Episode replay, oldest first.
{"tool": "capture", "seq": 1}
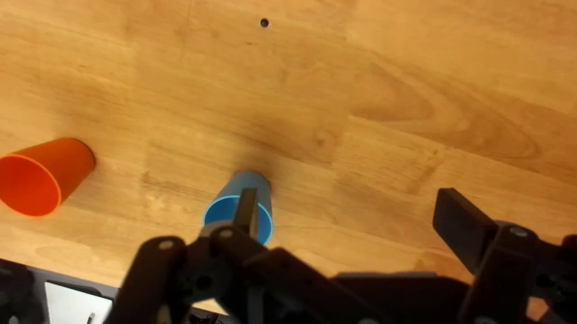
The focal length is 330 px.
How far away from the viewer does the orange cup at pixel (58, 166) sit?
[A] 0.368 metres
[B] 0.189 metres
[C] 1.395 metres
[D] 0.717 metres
[A] 0.368 metres
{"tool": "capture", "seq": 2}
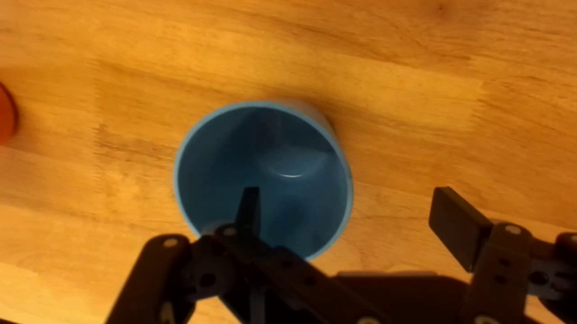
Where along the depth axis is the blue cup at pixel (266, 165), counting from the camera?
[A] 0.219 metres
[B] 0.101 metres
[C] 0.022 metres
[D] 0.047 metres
[A] 0.219 metres
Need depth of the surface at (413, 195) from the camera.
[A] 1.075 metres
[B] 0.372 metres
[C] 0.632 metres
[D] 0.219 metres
[D] 0.219 metres
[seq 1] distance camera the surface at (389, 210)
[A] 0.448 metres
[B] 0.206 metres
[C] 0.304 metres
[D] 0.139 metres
[A] 0.448 metres
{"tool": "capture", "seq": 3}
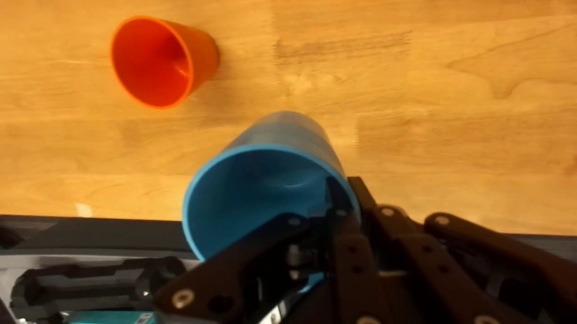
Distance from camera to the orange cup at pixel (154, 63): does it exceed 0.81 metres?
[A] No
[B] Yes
[A] No
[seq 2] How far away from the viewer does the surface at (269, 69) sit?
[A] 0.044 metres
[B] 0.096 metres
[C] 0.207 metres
[C] 0.207 metres
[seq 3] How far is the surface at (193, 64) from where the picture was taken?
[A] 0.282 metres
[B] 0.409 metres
[A] 0.282 metres
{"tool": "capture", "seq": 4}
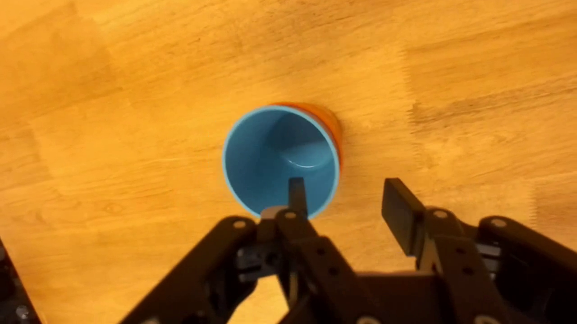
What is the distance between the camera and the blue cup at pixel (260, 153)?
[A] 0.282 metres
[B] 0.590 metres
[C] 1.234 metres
[A] 0.282 metres
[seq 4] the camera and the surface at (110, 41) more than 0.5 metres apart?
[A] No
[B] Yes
[A] No
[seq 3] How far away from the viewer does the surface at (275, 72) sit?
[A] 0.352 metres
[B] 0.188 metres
[A] 0.352 metres
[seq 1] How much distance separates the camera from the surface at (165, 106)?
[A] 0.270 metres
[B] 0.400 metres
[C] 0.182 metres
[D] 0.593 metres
[B] 0.400 metres
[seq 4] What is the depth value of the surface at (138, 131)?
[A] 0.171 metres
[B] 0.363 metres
[B] 0.363 metres
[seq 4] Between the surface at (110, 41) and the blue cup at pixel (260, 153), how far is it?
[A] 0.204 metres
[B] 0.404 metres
[A] 0.204 metres
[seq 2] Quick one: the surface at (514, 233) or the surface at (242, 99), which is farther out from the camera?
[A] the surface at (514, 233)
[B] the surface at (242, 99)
[B] the surface at (242, 99)
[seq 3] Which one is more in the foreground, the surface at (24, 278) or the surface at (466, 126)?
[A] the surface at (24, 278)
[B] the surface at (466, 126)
[B] the surface at (466, 126)
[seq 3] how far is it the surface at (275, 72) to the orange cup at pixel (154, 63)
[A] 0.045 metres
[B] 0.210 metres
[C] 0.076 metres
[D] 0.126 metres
[D] 0.126 metres
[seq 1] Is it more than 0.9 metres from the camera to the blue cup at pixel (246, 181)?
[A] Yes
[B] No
[B] No
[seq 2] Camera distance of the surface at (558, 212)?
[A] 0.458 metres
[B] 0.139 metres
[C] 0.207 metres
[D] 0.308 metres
[C] 0.207 metres
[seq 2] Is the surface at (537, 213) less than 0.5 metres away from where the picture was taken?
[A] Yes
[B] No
[A] Yes
